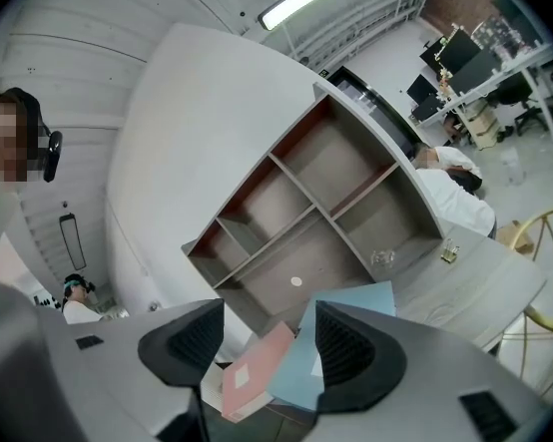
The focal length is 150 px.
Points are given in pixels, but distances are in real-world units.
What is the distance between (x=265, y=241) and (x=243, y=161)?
37.1cm

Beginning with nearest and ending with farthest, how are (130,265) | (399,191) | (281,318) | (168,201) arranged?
(399,191)
(281,318)
(168,201)
(130,265)

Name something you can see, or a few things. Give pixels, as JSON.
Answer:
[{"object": "pink folder", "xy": [250, 377]}]

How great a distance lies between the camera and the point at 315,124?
19.23 inches

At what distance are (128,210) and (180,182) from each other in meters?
0.950

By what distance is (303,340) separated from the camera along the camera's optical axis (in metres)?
0.307

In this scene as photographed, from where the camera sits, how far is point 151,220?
959 mm

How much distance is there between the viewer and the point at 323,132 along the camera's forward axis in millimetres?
496

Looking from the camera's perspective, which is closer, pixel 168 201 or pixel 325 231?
pixel 325 231

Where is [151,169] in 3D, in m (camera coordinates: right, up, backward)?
(-0.881, 0.380, -0.843)

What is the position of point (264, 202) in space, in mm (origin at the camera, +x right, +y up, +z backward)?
(-52, 81, -635)

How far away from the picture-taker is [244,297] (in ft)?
2.491

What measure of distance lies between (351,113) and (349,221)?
0.361 metres

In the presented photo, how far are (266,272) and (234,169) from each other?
0.510 meters

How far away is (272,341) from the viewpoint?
470 millimetres

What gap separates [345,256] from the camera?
564 millimetres

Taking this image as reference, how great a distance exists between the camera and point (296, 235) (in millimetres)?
609

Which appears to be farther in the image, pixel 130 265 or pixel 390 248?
pixel 130 265
